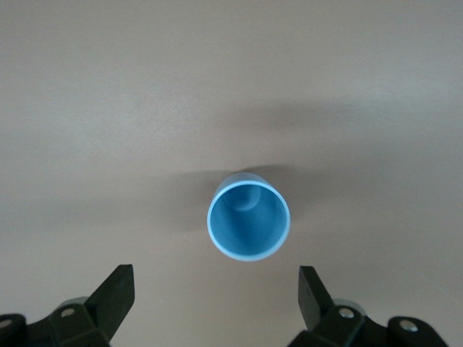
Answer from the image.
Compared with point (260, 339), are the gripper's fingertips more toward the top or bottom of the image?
Top.
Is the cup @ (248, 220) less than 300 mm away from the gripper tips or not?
Yes.
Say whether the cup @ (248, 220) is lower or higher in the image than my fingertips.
Higher.
